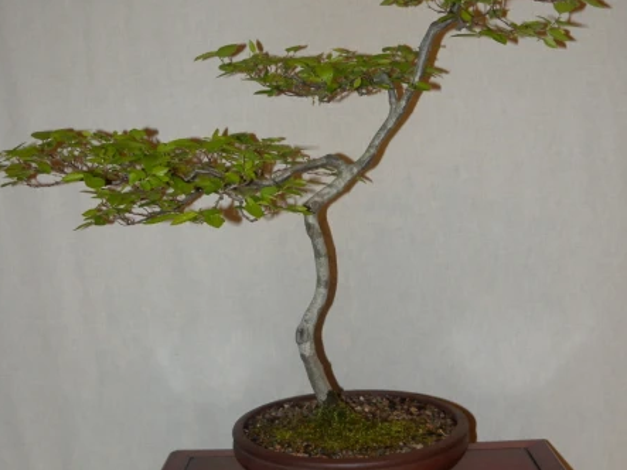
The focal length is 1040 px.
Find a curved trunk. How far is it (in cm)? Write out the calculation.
Position in the image: (334, 193)
Opposite edges: (317, 399), (436, 20)
Apparent size = √((436 − 317)² + (399 − 20)²) = 397 px
True size ≈ 43.0 cm
Depth = focal length × true size / apparent size = 1040 × 43.0 / 397 = 112.6 cm
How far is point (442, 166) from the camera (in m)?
1.32
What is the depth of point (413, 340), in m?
1.36
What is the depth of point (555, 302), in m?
1.36
